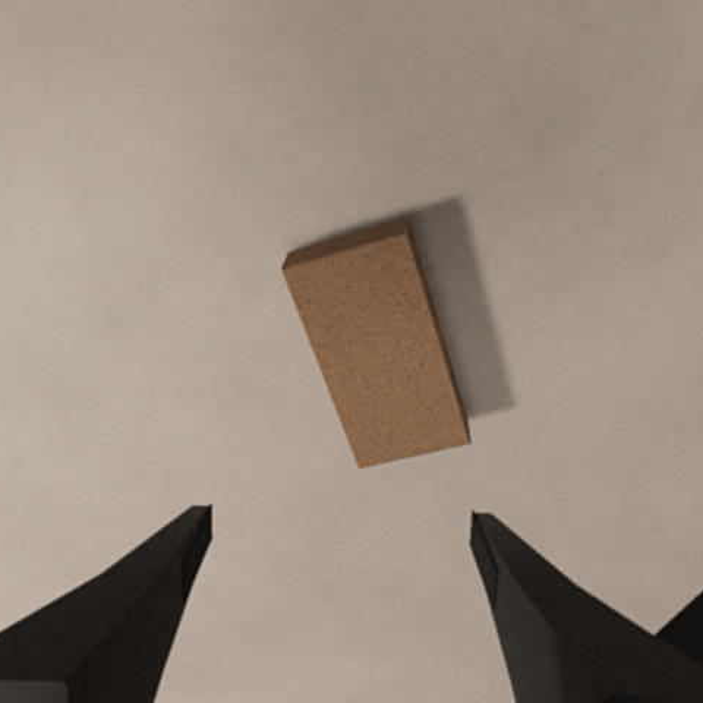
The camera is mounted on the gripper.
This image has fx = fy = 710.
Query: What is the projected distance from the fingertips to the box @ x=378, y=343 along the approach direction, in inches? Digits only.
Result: 4.7
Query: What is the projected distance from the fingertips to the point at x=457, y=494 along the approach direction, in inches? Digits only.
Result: 6.3
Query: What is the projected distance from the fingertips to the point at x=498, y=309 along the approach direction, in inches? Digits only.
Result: 5.3
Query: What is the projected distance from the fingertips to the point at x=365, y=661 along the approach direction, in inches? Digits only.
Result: 7.7
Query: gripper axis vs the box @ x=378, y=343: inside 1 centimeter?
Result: no
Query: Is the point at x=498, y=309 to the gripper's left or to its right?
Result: right
